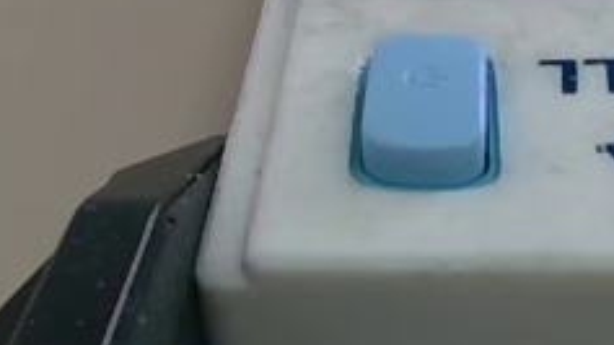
A vertical line sweeps across the photo from right to left. Which does it reach last, the blue switch button at pixel [423, 92] or the power strip?

the blue switch button

Suppose the image is cut down the middle and the two halves trade places. Would the blue switch button at pixel [423, 92] then sit in the right-hand half?

no

To get rid of the power strip with a single half-width crop, which side should I cut away, left or right?

right

